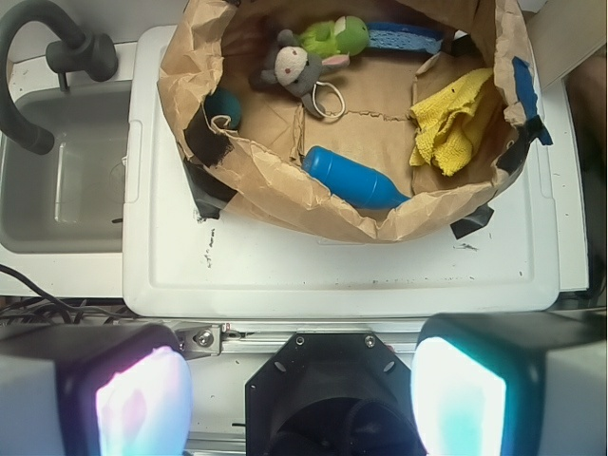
Depth reading at pixel (370, 47), in m? Number only. 0.284
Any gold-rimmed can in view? No.
Which lies at a shorter distance from the camera: the paper bag at (285, 185) or pixel (280, 256)? paper bag at (285, 185)
